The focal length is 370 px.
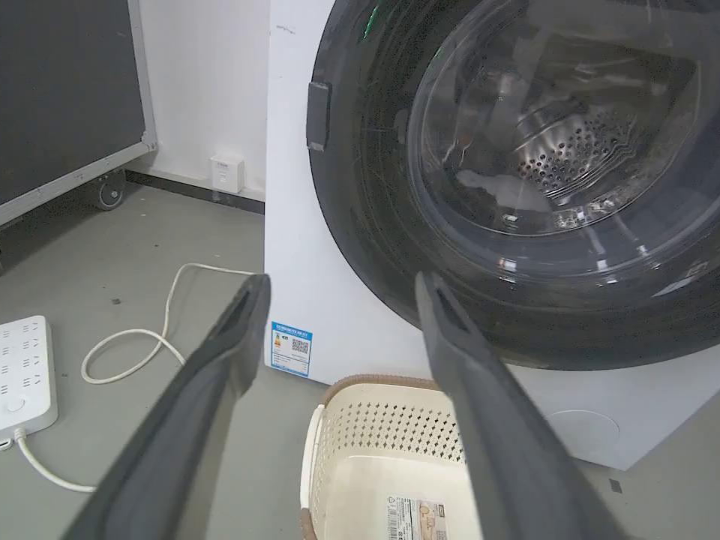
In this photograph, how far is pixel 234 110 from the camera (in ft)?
3.236

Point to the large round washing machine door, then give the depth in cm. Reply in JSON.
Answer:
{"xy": [582, 149], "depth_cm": 37.1}

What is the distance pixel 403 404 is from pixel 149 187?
1122mm

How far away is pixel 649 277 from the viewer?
1.198ft

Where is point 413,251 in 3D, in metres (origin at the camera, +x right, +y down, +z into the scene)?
(0.059, -0.020, 0.413)

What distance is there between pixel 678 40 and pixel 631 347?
290mm

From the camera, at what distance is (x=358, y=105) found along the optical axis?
13.55 inches

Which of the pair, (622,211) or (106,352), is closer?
(622,211)

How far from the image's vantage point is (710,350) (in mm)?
423

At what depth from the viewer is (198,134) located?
1.052 meters

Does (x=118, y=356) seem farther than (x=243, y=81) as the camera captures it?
No

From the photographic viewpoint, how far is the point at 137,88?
951 mm

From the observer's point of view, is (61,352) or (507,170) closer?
(507,170)

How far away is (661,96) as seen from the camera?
325mm

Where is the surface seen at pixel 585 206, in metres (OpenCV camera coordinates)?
(0.243, -0.068, 0.398)

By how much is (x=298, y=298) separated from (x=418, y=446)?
289mm

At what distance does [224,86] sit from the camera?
0.955 m

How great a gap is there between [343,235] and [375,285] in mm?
71

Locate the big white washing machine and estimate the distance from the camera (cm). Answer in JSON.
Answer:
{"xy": [313, 300], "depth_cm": 52.5}
